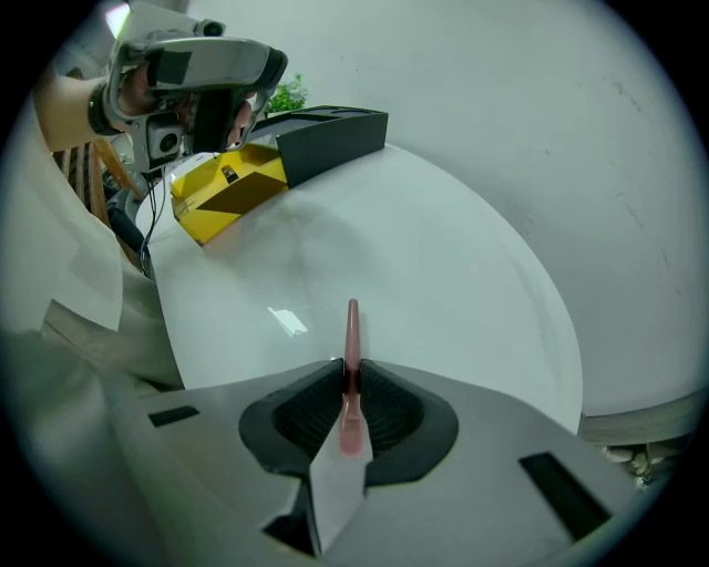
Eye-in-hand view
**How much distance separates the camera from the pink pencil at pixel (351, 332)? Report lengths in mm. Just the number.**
126

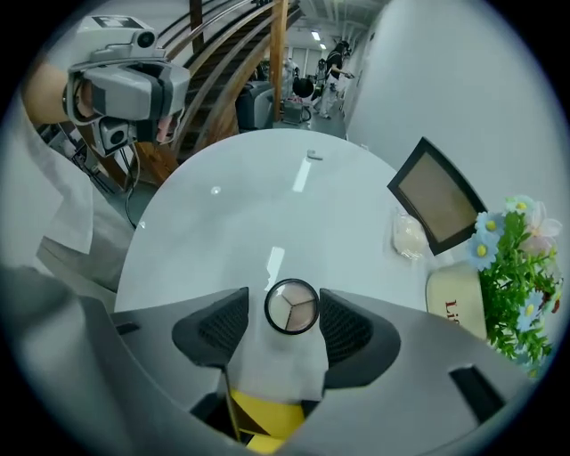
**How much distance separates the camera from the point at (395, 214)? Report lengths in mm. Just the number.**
183

